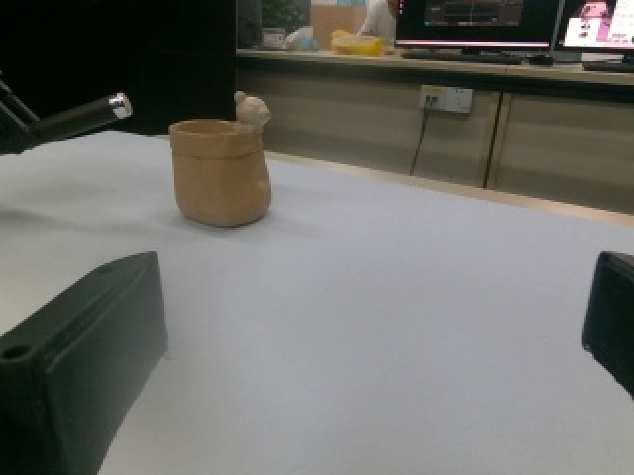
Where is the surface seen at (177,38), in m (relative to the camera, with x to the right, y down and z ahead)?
(-0.430, -0.616, 1.342)

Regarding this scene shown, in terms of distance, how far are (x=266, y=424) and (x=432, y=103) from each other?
142.8cm

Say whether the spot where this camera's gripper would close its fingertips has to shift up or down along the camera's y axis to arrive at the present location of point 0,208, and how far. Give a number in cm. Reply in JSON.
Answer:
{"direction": "up", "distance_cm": 3.3}

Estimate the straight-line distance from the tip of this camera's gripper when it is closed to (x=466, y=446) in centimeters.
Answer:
11.2

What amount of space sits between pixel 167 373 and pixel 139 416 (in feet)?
0.087

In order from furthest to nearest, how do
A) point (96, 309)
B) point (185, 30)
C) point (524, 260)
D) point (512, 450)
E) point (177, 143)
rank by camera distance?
point (185, 30)
point (177, 143)
point (524, 260)
point (512, 450)
point (96, 309)

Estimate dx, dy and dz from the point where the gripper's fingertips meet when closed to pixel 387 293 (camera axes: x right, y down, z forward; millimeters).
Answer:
(32, 30, 165)

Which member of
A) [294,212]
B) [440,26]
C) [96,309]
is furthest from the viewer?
[440,26]

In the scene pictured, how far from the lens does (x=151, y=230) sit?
36.1cm

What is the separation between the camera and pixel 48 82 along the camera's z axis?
1090 mm

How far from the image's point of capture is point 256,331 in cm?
24.2

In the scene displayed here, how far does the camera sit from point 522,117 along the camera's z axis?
1367 millimetres

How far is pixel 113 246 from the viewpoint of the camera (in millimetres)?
334

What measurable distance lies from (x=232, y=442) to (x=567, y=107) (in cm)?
146.1

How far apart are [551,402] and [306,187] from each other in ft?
1.059

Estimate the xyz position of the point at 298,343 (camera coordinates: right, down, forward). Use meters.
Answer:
(-0.010, 0.057, 0.233)

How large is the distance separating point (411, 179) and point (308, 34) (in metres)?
1.604

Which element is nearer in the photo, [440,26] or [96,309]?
[96,309]

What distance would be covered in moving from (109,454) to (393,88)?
4.914 feet

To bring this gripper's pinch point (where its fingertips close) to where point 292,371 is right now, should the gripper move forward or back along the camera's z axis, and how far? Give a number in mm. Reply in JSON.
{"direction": "forward", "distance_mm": 102}

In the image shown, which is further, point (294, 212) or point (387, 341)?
point (294, 212)

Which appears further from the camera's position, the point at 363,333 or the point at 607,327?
the point at 363,333

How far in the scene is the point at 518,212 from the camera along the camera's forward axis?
1.322 ft

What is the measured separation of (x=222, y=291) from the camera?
0.278 metres

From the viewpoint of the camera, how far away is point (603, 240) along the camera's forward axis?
0.348 m

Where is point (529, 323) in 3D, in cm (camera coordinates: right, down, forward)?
(12.5, 5.1, 24.8)

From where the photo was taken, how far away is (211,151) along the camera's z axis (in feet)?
1.117
